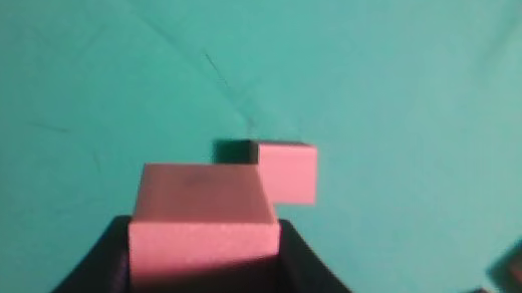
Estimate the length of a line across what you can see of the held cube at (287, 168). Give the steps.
Actual size ≈ 3.0 cm
Opposite edges: (287, 143), (287, 203)
Size in pixels = 203 − 143 = 60 px
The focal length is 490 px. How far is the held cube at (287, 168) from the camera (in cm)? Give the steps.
Depth = focal length × actual size / size in pixels = 490 × 3.0 / 60 = 24.5 cm
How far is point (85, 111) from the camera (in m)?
0.270
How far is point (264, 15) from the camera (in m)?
0.278
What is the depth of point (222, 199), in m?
0.110
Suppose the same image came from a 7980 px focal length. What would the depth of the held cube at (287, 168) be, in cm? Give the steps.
Depth = focal length × actual size / size in pixels = 7980 × 3.0 / 60 = 399.0 cm
